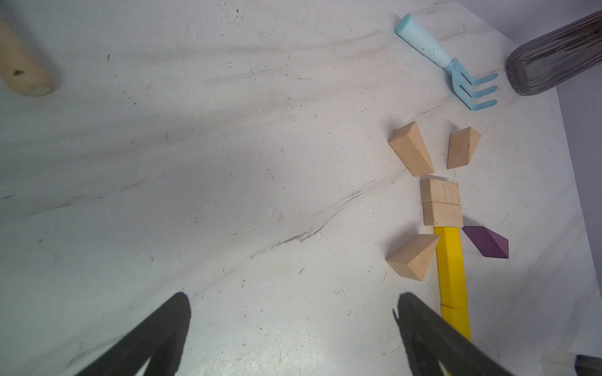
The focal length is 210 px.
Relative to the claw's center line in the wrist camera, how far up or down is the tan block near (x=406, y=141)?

up by 15 mm

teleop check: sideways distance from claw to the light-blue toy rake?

right by 169 mm

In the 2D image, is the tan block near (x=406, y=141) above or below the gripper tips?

above

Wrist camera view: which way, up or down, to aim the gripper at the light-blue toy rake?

up

